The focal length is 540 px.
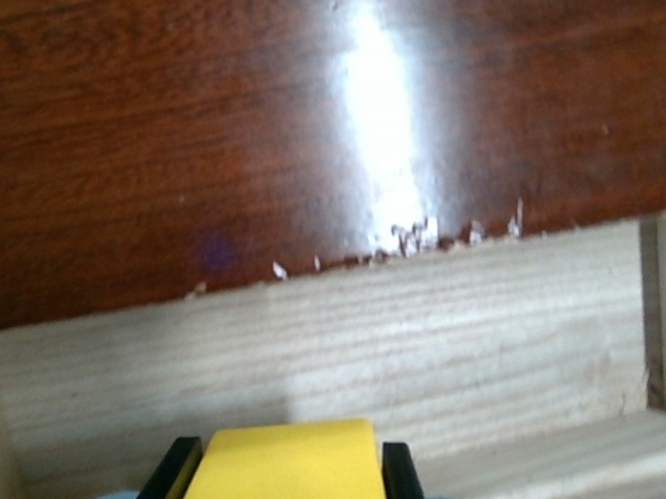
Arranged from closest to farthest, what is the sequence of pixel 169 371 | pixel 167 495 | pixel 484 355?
pixel 167 495
pixel 169 371
pixel 484 355

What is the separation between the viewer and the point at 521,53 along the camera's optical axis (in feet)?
0.505

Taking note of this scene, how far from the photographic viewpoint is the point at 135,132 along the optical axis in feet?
0.449

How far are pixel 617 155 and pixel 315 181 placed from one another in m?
0.091

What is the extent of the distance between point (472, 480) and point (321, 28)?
194 mm

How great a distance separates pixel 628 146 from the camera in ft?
0.529

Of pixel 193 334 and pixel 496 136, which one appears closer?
pixel 496 136

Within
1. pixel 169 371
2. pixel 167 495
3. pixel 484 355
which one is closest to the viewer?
pixel 167 495

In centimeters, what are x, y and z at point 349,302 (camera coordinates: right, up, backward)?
(0.7, -2.3, -23.8)

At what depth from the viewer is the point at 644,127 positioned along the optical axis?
16.2 centimetres

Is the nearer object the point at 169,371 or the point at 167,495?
the point at 167,495

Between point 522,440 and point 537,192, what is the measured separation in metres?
0.151

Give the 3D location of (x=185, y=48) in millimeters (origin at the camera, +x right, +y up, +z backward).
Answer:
(-37, 51, -138)

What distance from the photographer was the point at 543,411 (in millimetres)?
259

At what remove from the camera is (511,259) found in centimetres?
25.0

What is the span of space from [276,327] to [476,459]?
112 millimetres

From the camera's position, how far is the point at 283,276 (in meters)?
0.144

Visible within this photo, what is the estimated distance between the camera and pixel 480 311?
249mm

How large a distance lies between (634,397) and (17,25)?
0.294 metres

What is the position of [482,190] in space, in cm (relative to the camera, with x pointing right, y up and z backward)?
(4.2, 1.6, -15.3)

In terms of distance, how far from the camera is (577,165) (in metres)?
0.158

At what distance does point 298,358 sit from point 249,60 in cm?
13.6
